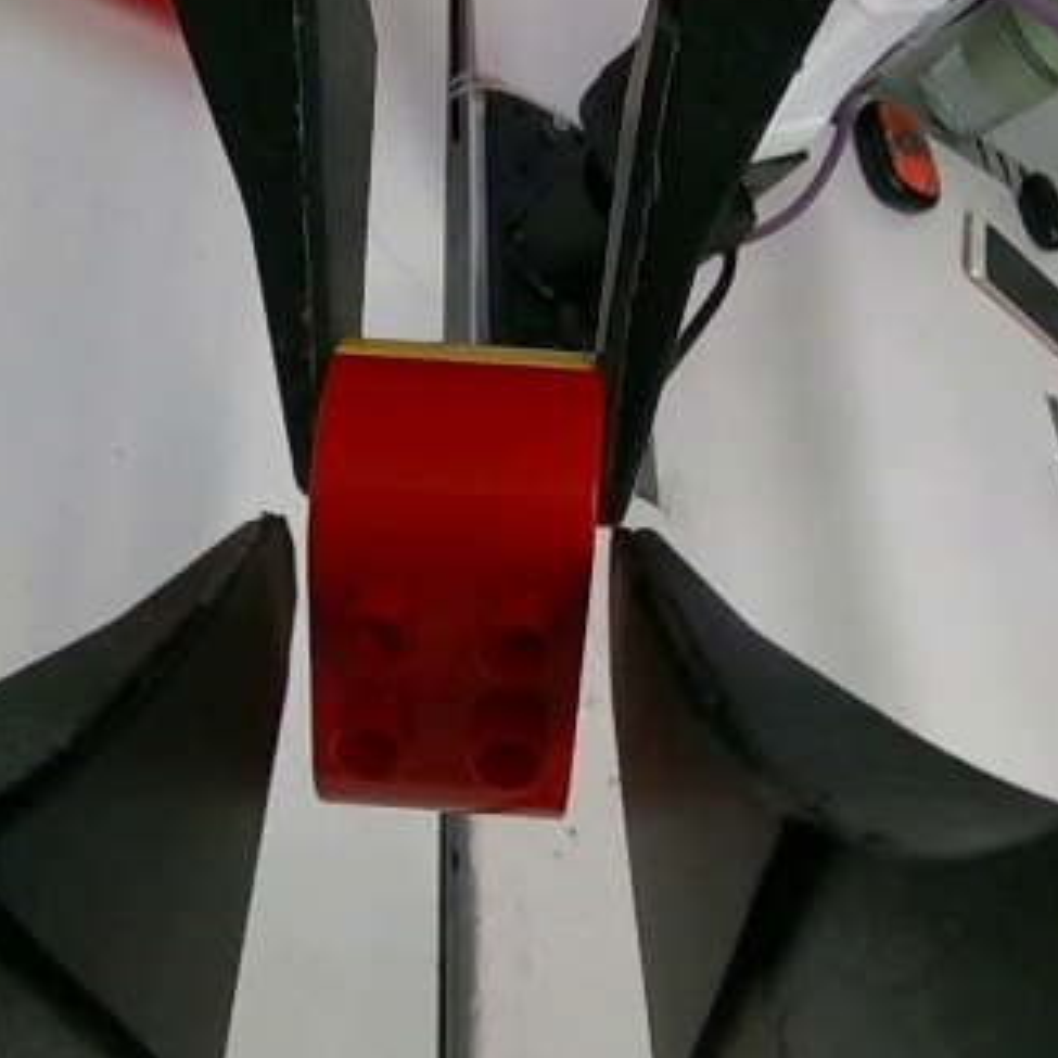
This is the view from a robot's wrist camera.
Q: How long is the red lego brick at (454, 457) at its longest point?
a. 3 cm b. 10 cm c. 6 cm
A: c.
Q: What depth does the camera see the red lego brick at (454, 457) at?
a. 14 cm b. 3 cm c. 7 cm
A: a.
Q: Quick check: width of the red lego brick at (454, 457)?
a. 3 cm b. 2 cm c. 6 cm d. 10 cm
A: a.
